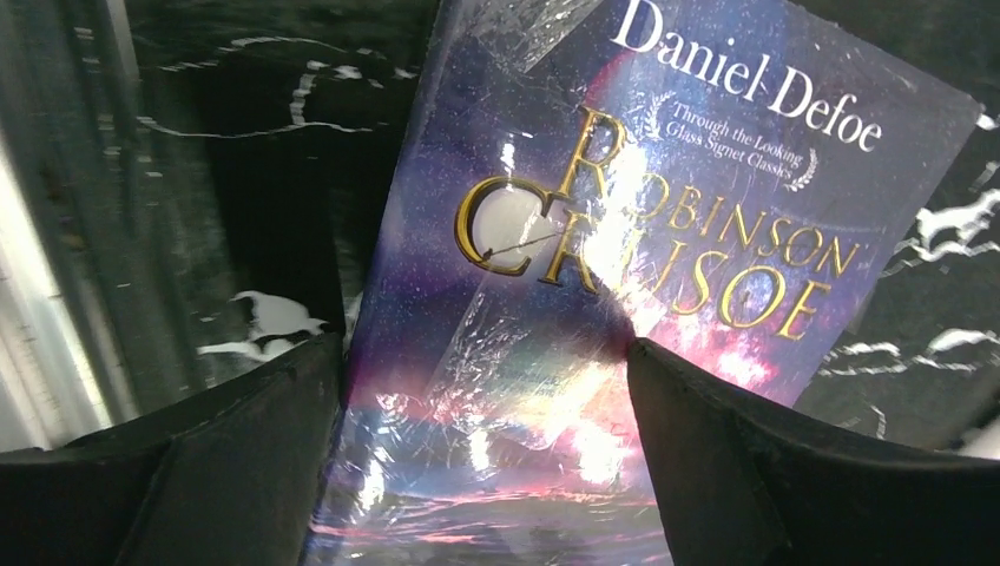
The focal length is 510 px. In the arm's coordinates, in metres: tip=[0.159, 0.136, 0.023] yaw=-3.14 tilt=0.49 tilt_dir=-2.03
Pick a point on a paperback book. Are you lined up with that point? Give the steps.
Paperback book: pixel (614, 270)
Spot straight below the gripper: (482, 348)
Error right in the image ≈ 0.036 m
Error up in the image ≈ 0.024 m
Image right, in the arm's axes = (cos(yaw), sin(yaw)) = (cos(-3.14), sin(-3.14)) = (-1.000, -0.002)
Image up, in the arm's axes = (-sin(yaw), cos(yaw)) = (0.002, -1.000)
Move = error right * image right + error up * image up = 0.036 * (-1.000, -0.002) + 0.024 * (0.002, -1.000) = (-0.036, -0.024) m
Target = tip + move = (0.159, 0.136) + (-0.036, -0.024) = (0.123, 0.112) m
Length of the move = sqrt((-0.036)^2 + (-0.024)^2) = 0.043 m
Lined up (within 0.02 m)? 0.043 >= 0.02, so no
